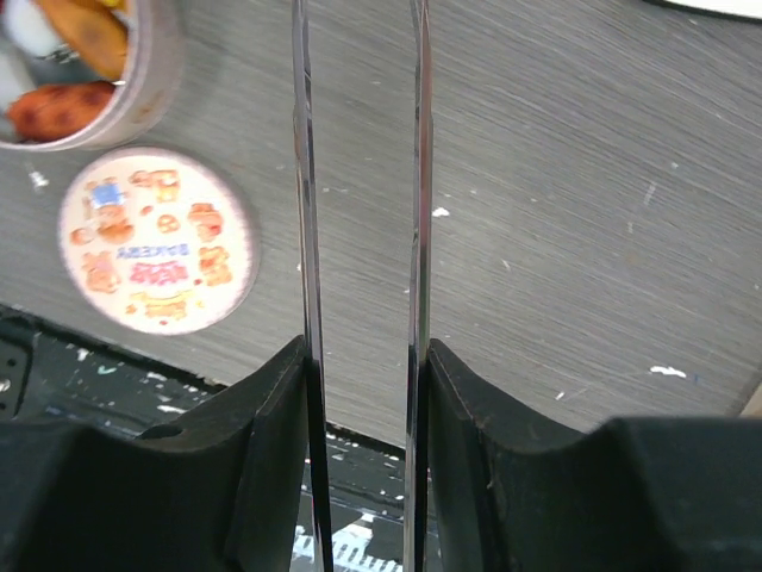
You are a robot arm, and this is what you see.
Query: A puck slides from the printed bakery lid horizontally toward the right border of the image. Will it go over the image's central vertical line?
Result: yes
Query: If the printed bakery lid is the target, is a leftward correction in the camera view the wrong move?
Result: no
